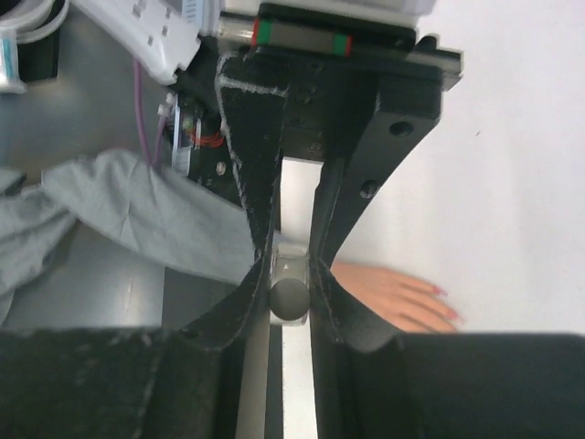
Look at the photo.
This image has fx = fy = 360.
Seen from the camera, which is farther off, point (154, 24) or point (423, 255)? point (423, 255)
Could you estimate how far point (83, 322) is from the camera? 501 mm
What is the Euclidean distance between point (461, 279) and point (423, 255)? 53 mm
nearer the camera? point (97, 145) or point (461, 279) point (461, 279)
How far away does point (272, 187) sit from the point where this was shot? 145 mm
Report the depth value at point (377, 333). 74 mm
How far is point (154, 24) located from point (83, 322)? 402 mm
